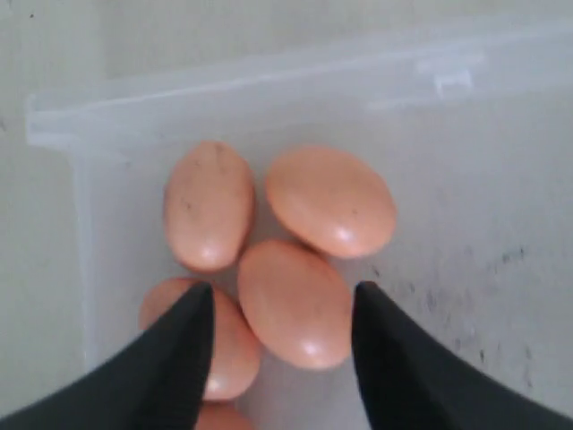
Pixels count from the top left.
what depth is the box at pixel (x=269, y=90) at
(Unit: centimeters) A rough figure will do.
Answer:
It's 22 centimeters away.
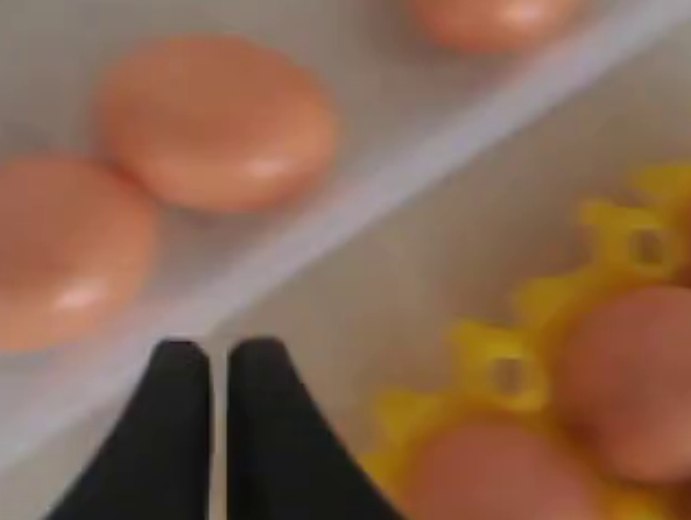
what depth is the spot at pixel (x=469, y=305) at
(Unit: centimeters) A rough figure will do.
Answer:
It's 31 centimeters away.
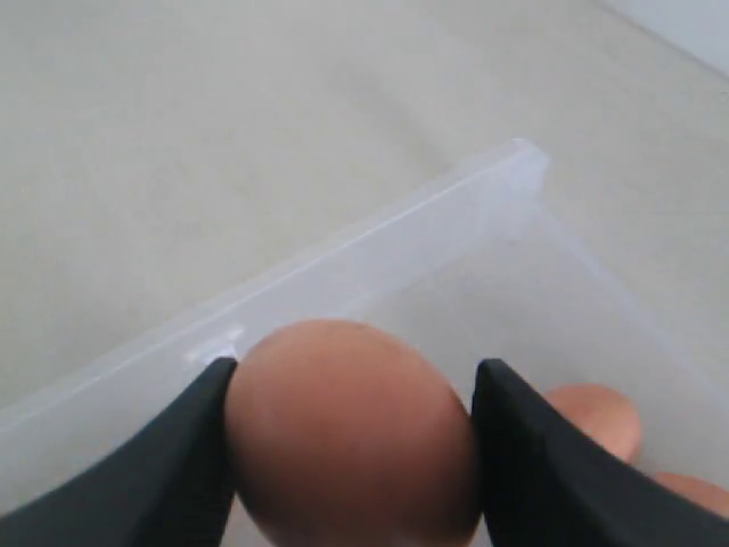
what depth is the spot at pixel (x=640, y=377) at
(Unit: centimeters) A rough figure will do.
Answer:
It's 27 centimeters away.
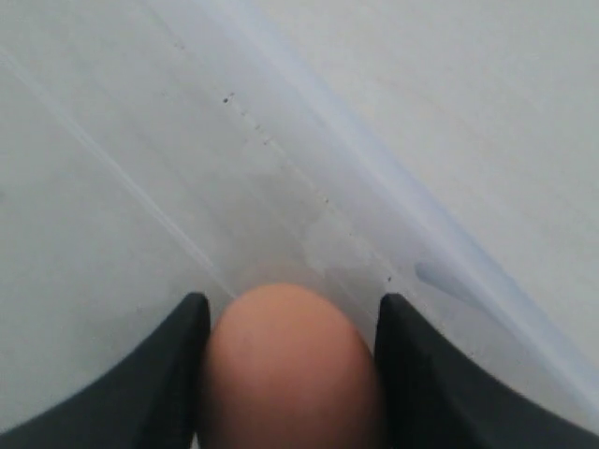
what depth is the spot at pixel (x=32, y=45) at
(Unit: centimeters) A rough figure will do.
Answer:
It's 14 centimeters away.
